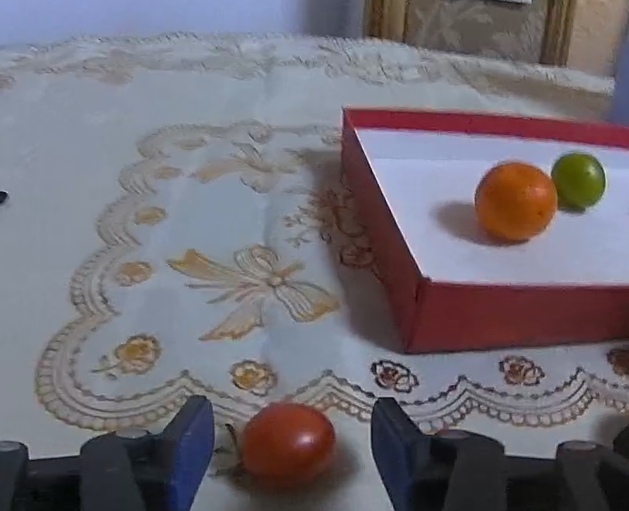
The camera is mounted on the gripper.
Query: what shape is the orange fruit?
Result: Round, roughly a sphere
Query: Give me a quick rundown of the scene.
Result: A red tomato sits between the gripper fingers on a pale tablecloth with embroidered flowers and a bow. To the right is an open red box with a white interior, holding an orange fruit and a smaller green one.
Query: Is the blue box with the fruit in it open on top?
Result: The box is open on top, but its outside is red, not blue.
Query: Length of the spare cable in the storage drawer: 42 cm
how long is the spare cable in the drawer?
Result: The spare cable is 42 cm long.
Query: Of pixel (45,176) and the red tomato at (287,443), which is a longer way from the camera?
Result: pixel (45,176)
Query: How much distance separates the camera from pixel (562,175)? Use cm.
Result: 32.2
